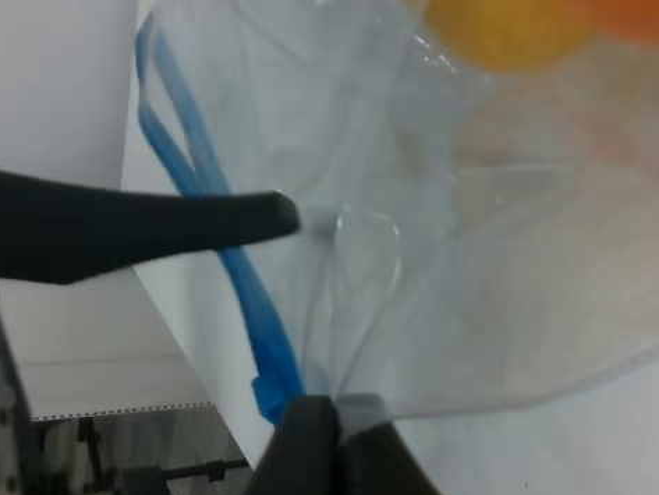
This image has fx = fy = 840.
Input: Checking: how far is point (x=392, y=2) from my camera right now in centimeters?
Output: 35.4 centimetres
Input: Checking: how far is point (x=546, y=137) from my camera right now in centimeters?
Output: 27.7 centimetres
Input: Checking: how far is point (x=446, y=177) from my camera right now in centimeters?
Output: 32.1 centimetres
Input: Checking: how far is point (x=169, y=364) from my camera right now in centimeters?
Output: 131.1 centimetres
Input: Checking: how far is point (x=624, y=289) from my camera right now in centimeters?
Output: 25.1 centimetres
